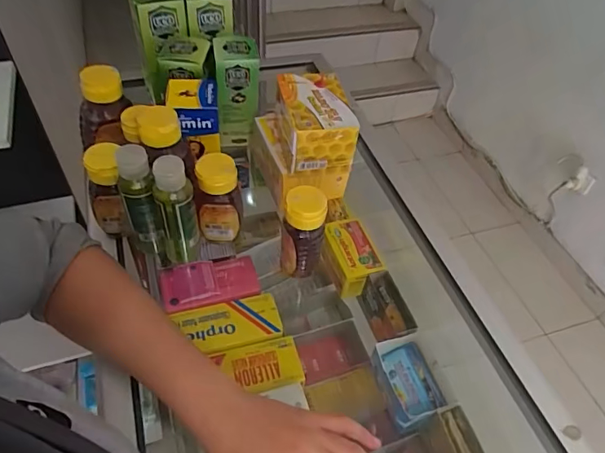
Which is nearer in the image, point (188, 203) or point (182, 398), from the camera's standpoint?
point (182, 398)

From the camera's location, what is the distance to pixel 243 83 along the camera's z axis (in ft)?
1.81

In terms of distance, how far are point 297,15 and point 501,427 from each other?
6.194ft

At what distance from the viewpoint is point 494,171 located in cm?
196.7

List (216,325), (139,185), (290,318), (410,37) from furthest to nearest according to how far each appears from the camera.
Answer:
(410,37) → (290,318) → (216,325) → (139,185)

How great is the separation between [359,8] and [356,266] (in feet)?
5.96

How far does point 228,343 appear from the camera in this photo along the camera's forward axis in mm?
611

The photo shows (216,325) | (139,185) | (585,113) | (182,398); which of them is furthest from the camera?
(585,113)

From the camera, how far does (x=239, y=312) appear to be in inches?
25.25

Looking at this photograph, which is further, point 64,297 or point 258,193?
point 258,193

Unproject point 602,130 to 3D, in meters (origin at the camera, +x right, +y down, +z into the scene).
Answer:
(1.020, -0.326, 1.568)

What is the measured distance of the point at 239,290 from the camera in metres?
0.66

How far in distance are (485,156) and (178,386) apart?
1.93 metres

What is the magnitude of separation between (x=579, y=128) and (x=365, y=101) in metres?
0.90

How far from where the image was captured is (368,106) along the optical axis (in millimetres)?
2175

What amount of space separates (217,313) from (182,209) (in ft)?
0.79

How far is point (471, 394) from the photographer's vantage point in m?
1.41

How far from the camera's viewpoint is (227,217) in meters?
0.48

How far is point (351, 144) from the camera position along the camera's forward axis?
0.48 m

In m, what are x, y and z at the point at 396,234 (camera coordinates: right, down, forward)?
(0.365, 0.030, 1.784)

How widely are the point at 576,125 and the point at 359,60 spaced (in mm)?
1048

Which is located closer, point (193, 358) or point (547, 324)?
point (193, 358)

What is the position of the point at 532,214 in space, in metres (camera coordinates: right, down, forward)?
(0.930, -0.048, 1.862)
